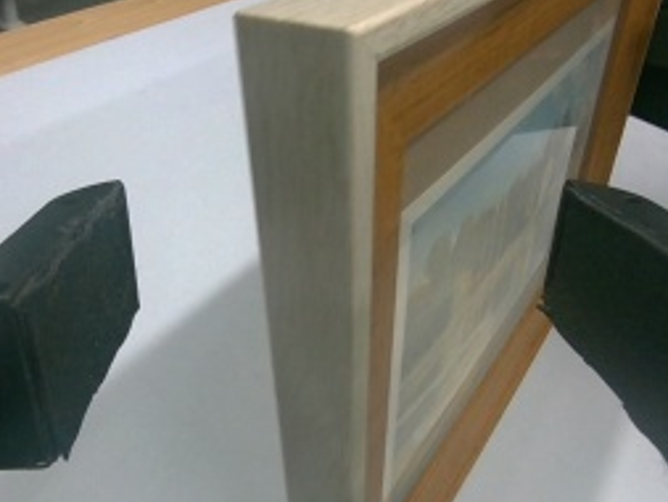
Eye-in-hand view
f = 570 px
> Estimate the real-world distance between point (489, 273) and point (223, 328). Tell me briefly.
Close to 14cm.
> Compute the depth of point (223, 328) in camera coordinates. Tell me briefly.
Close to 27cm.
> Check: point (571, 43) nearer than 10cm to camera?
No.
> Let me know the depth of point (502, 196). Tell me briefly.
Close to 17cm.
